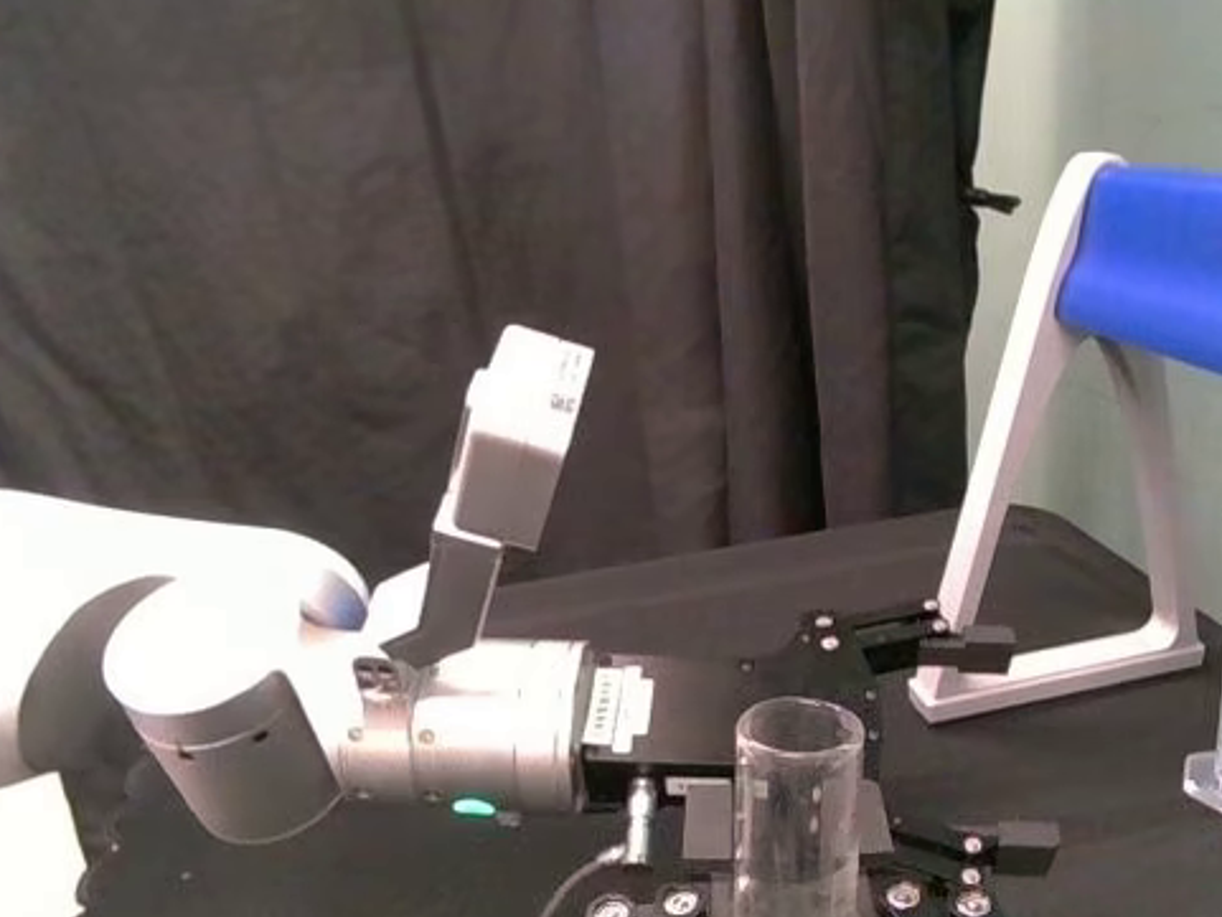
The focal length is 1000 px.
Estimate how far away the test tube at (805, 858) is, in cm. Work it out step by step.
Physical size ≈ 1.7 cm
Opposite edges: (738, 857), (857, 860)
Size in pixels = √((857 − 738)² + (860 − 857)²) = 119 px
Distance from the camera = focal length × physical size / size in pixels = 1000 × 1.7 / 119 = 14.3 cm
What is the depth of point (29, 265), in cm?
105.4
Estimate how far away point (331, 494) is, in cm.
115.5
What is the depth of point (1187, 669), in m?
0.541
